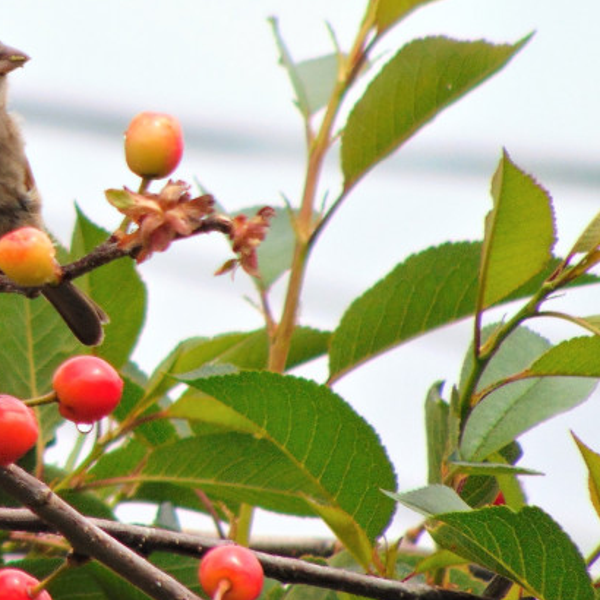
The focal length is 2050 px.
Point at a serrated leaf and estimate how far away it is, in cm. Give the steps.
Location: (413, 302)
Edges: (328, 349), (594, 278)
Size in the image = sqrt((594 - 328)^2 + (349 - 278)^2) = 275 px
True size: about 9.6 cm
Distance from the camera = focal length * true size / size in the image = 2050 * 9.6 / 275 = 71.6 cm
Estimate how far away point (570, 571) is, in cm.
61.4
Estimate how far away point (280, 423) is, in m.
0.64
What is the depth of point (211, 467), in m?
0.70
